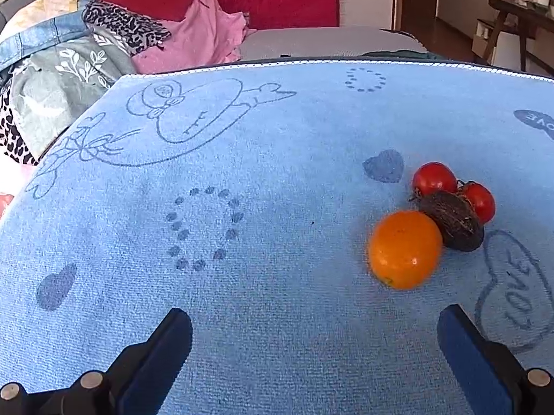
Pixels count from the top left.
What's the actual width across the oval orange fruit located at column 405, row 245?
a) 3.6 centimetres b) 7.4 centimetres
a
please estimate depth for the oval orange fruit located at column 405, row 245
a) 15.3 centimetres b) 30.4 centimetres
a
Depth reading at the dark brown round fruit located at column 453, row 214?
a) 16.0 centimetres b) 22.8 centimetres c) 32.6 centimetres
a
